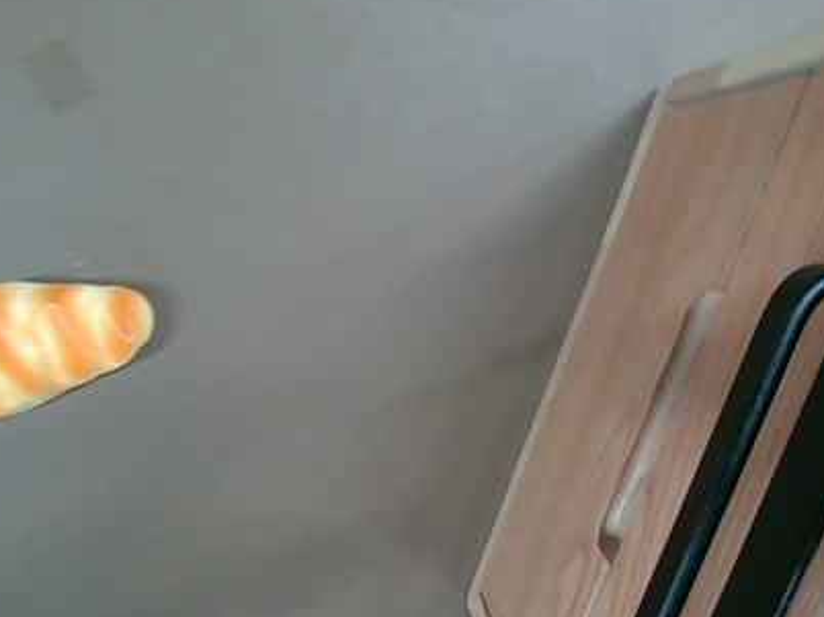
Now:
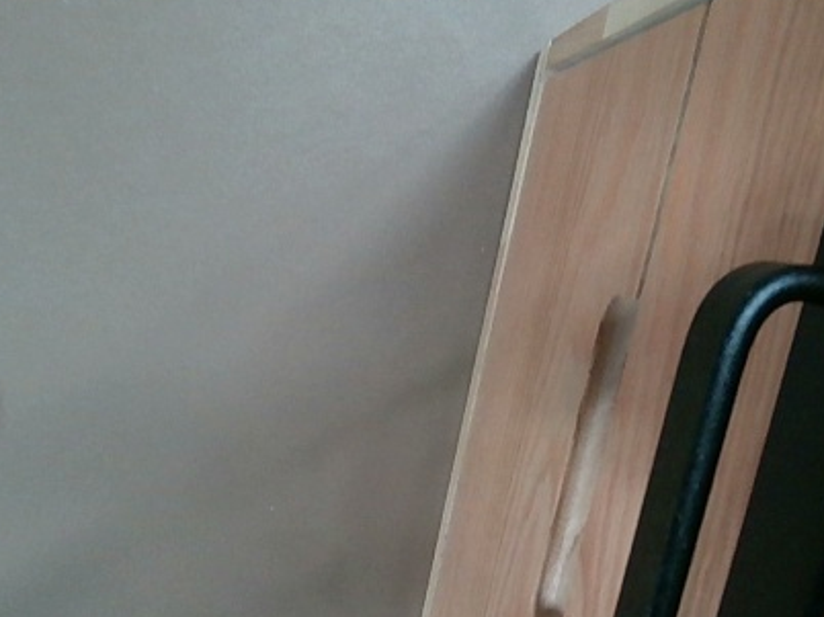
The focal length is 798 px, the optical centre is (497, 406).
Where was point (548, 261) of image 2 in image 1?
[645, 259]
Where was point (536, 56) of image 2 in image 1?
[654, 90]
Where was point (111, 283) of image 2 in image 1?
[286, 230]
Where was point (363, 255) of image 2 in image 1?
[488, 235]
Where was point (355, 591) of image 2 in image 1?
[434, 518]
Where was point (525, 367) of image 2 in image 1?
[613, 343]
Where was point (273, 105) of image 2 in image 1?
[437, 104]
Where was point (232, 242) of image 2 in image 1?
[386, 210]
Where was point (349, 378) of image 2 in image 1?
[460, 336]
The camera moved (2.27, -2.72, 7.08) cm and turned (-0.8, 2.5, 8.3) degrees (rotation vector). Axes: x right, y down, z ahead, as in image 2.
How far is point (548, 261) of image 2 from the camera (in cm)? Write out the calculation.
In image 1: (645, 259)
Lens distortion: small
Corrected for the turn = (645, 259) rotated by (0.8, -2.5, -8.3) degrees = (586, 231)
Shift in x = 586 - 548 = 38 px
Pixels from centre = 586 - 497 = 89 px
Depth = (focal length × move right - pixels from centre × move ahead) / shift = (798 × 2.27 - 89 × 7.08) / 38 = (1811.46 - 630.12) / 38 = 1181.34 / 38 = 31.1 cm
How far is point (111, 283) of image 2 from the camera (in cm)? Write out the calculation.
In image 1: (286, 230)
Lens distortion: small
Corrected for the turn = (286, 230) rotated by (0.8, -2.5, -8.3) degrees = (223, 251)
Shift in x = 223 - 111 = 112 px
Pixels from centre = 223 - 497 = -274 px
Depth = (focal length × move right - pixels from centre × move ahead) / shift = (798 × 2.27 - (-274) × 7.08) / 112 = (1811.46 - (-1939.92)) / 112 = 3751.38 / 112 = 33.5 cm
